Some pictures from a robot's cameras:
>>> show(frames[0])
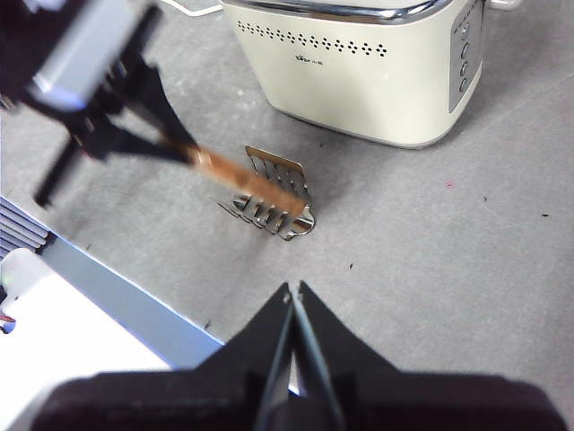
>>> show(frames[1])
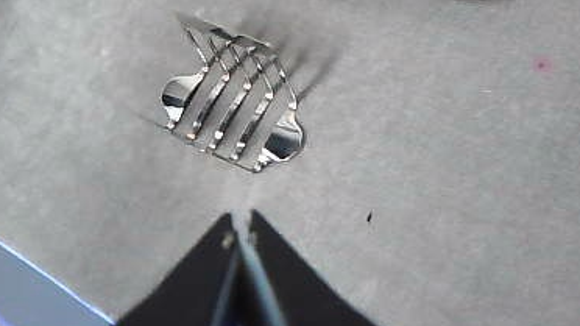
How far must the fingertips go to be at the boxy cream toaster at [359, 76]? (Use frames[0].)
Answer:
30.5 centimetres
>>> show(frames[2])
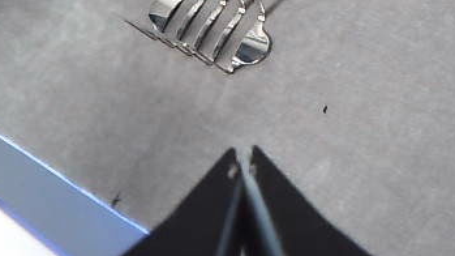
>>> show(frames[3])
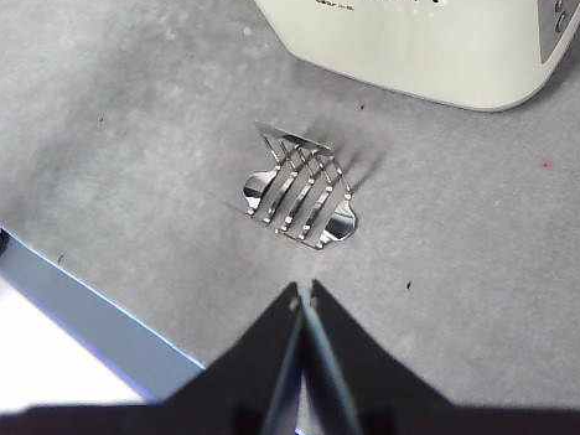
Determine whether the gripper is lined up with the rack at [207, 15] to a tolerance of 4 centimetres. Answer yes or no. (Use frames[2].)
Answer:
No
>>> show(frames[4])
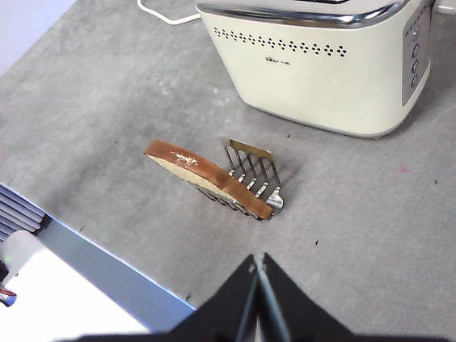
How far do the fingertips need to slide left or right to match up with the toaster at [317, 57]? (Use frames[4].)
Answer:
5.8 centimetres right
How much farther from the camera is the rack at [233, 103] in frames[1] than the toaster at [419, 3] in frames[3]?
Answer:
14.1 centimetres
